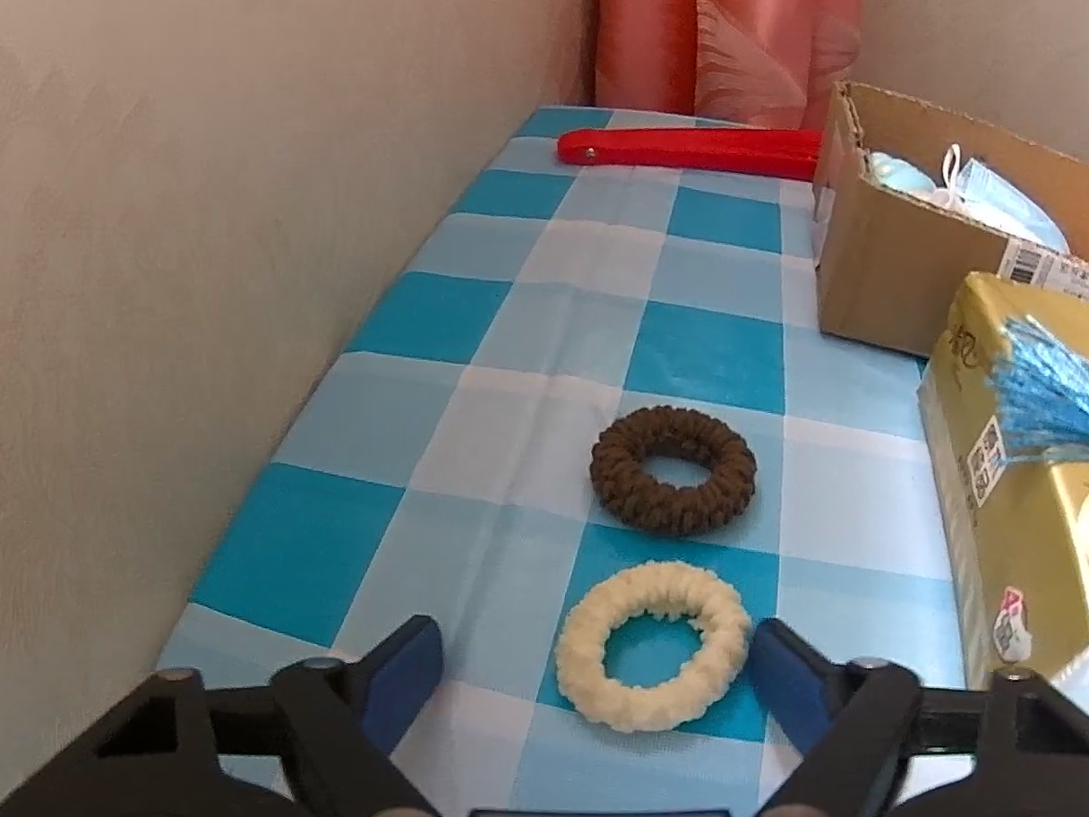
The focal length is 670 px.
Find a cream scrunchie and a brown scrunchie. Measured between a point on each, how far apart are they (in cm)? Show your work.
Cream scrunchie: at (668, 590), depth ≈ 16.1 cm
Brown scrunchie: at (643, 502), depth ≈ 17.9 cm
Gap across the image ≈ 2.2 cm
Depth gap = 17.9 - 16.1 = 1.8 cm
Straight-line distance = √(gap across the image² + depth gap²) = √(2.2² + 1.8²) = 2.8 cm
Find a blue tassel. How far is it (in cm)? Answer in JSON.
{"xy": [1061, 408], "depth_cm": 12.9}
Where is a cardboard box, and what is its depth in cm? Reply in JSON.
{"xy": [892, 259], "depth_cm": 20.9}
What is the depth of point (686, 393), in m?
0.225
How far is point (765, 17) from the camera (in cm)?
39.5
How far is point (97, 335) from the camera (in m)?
0.120
